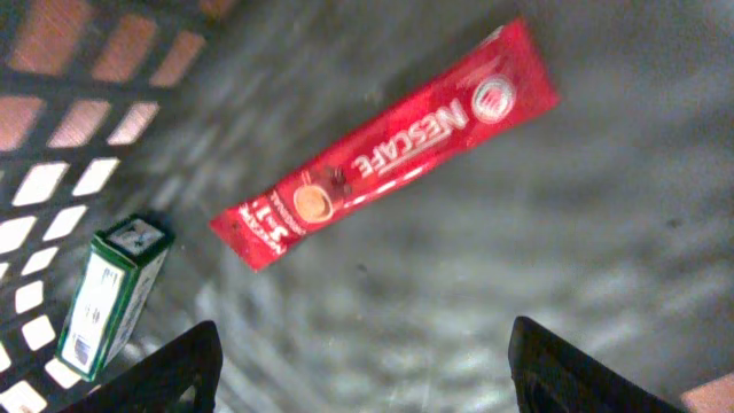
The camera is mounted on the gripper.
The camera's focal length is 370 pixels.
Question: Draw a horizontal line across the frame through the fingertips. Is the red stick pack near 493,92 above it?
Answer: yes

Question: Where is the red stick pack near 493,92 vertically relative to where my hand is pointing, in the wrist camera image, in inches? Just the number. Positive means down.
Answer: -2.0

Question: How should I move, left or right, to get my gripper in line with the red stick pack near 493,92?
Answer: right

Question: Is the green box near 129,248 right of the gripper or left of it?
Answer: left

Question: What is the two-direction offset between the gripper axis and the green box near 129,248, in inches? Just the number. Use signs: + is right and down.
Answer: (-4.5, 0.9)

